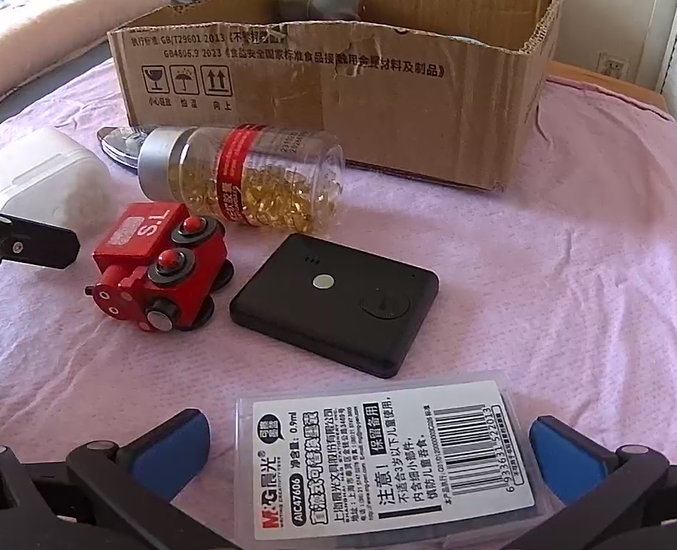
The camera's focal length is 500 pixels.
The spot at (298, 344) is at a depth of 17.6 centimetres.
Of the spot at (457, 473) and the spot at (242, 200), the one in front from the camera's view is the spot at (457, 473).
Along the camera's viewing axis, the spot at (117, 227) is 19.3 centimetres out.
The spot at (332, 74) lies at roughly 23.0 centimetres from the camera.
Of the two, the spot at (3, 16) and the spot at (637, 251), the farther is the spot at (3, 16).
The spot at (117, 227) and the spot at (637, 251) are 23.8 centimetres apart.
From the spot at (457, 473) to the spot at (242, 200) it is 13.8 centimetres.
